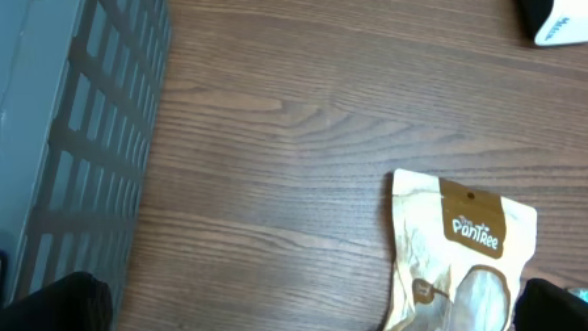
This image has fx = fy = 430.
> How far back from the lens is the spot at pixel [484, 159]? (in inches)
16.5 inches
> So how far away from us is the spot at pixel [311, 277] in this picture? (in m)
0.393 meters
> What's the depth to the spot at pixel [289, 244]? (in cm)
39.6 centimeters
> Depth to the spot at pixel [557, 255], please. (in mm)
410 millimeters
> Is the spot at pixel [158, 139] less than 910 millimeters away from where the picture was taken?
yes
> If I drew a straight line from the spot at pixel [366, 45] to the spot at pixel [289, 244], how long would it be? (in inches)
8.4 inches
